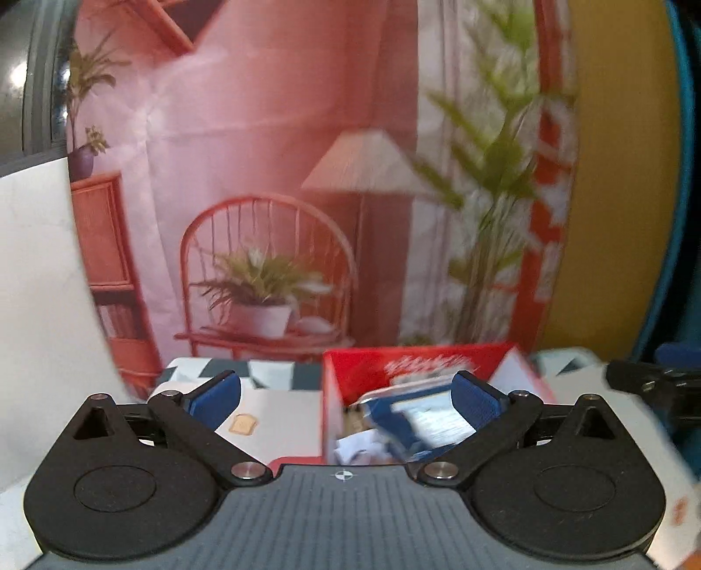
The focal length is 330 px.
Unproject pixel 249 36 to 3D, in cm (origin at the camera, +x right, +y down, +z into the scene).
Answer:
(-19.3, -52.6, 49.5)

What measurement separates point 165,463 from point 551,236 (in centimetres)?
81.9

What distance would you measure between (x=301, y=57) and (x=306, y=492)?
2.263 ft

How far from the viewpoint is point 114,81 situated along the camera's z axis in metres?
0.513

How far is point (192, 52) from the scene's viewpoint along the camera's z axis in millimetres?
504

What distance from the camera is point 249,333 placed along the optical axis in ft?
2.542

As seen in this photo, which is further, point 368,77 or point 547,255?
point 547,255

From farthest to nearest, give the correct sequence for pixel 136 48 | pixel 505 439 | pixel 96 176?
pixel 96 176 → pixel 136 48 → pixel 505 439

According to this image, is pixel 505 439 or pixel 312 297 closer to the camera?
pixel 505 439

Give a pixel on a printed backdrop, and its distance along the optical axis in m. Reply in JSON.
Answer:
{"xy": [272, 175], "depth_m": 0.623}

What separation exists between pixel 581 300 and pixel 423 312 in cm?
42.6

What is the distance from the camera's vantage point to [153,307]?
0.756 meters

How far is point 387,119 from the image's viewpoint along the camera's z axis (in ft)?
1.876

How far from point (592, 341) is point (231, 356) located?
3.147 feet

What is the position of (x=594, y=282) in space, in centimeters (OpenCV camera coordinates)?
(62.2, -2.7, 63.5)

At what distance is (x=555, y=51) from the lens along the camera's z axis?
467 millimetres

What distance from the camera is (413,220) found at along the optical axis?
0.660m

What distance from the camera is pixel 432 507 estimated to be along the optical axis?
0.155 ft
